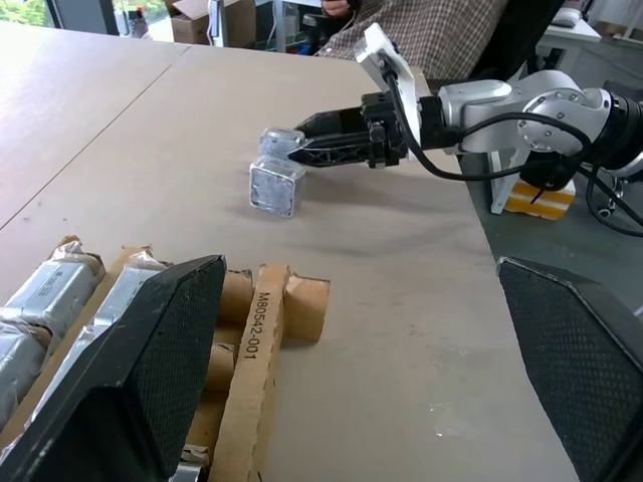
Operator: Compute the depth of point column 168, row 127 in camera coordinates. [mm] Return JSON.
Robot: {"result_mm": 421}
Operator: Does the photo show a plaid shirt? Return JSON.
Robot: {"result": true}
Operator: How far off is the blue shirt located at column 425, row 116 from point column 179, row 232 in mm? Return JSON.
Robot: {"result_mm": null}
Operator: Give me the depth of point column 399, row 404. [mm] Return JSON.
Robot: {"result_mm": 213}
